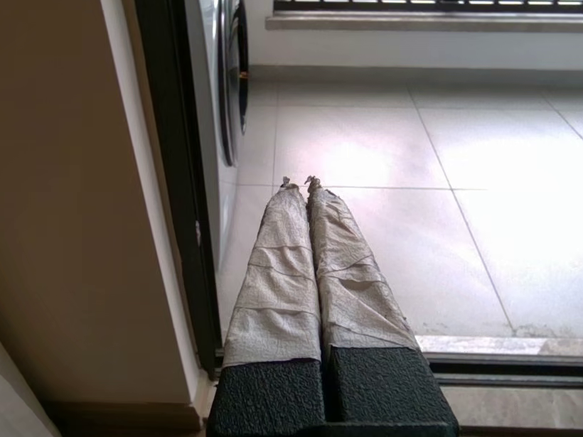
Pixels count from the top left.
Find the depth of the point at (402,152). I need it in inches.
68.8 inches
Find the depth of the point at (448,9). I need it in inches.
86.0 inches
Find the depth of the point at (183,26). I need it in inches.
19.9 inches
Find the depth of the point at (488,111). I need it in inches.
76.8 inches
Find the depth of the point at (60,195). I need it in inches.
20.2 inches
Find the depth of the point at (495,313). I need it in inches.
47.7 inches
